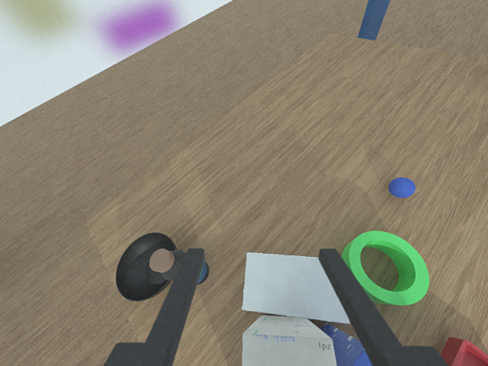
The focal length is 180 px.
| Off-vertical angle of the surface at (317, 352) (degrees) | 90 degrees |
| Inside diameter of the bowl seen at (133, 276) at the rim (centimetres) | 12.1 centimeters |
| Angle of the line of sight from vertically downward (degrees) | 33 degrees |
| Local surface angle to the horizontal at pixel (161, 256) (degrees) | 0 degrees |
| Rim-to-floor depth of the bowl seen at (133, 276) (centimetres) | 4.8 centimeters |
